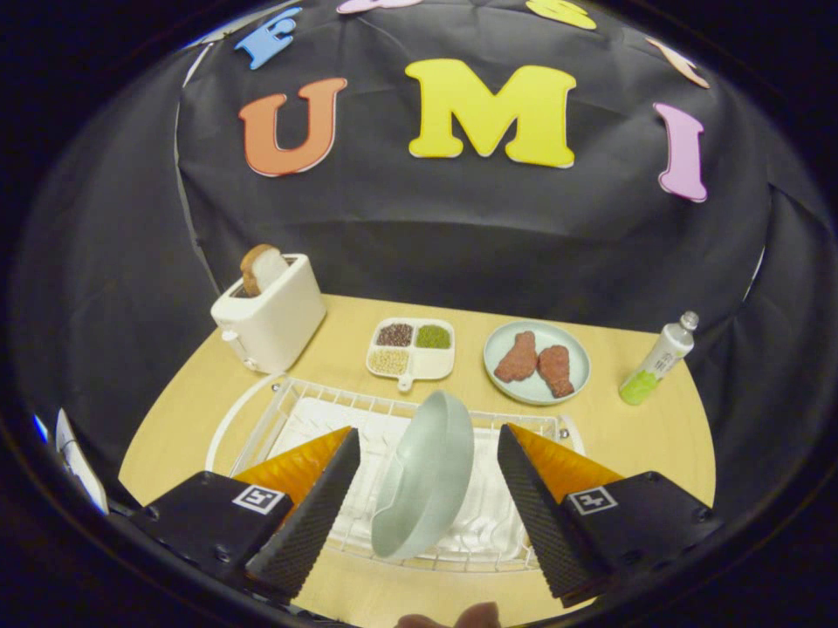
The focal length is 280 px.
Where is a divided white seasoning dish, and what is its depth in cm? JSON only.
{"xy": [411, 348], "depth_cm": 51.7}
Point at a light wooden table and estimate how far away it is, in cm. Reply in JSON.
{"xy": [643, 436], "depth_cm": 34.5}
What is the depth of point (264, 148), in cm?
47.2
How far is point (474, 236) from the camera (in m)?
0.619
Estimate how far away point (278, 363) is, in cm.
44.6
